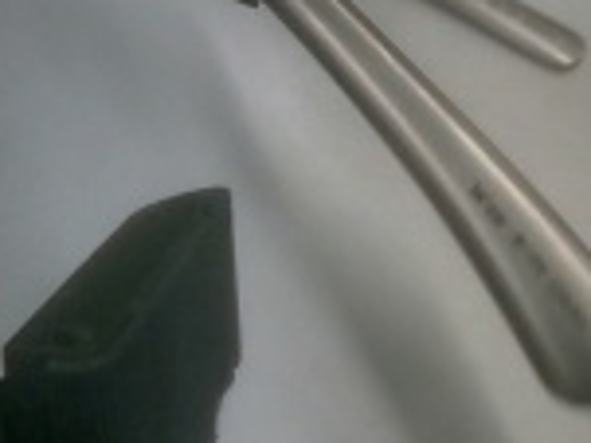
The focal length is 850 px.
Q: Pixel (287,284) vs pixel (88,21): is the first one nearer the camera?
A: Yes.
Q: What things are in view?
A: Two metal utensil handles, a dark gripper finger and a pale grey surface.
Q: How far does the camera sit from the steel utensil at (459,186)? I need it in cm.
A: Around 14 cm.
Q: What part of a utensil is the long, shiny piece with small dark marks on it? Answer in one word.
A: Handle
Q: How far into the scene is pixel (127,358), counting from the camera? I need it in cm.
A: Around 7 cm.
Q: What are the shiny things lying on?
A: They are lying on a plain, pale surface.
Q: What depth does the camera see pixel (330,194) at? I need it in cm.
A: Around 19 cm.
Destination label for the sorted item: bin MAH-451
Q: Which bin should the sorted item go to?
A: The sorted item should go to bin MAH-451.
